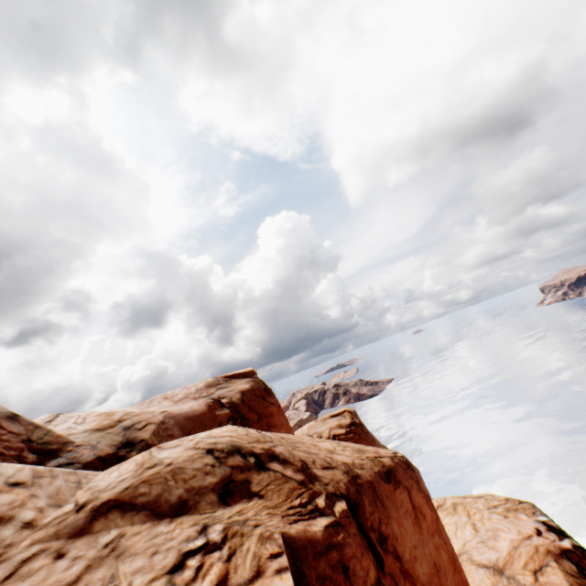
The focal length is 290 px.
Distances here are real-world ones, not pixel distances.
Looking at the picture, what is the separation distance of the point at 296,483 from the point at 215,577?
3.85 meters

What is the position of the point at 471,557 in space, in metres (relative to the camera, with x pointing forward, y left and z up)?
(14.61, -8.88, -13.17)

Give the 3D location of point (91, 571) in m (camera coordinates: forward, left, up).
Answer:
(5.23, 3.60, -4.97)

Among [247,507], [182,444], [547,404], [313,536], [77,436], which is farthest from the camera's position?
[547,404]

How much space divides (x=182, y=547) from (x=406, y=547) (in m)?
7.69

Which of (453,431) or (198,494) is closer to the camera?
(198,494)

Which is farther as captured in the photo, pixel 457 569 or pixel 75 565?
pixel 457 569

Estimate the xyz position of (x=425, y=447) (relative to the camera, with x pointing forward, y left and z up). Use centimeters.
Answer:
(6284, -2838, -3309)

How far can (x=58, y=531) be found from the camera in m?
6.06

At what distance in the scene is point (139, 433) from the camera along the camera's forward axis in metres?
11.9

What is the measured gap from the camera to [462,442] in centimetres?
5853

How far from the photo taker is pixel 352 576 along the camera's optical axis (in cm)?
628

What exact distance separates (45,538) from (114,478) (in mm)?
2028

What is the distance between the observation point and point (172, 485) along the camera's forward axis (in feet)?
24.7

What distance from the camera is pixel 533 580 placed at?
41.3 ft

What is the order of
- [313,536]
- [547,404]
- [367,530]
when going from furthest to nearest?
1. [547,404]
2. [367,530]
3. [313,536]

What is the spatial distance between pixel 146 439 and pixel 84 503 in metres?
4.88

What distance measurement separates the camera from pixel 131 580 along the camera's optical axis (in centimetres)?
509

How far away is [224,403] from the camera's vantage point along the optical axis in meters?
16.3

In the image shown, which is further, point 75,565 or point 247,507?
point 247,507

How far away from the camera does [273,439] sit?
39.9 ft

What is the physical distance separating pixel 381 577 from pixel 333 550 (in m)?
1.84

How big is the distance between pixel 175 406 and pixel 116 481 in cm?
796
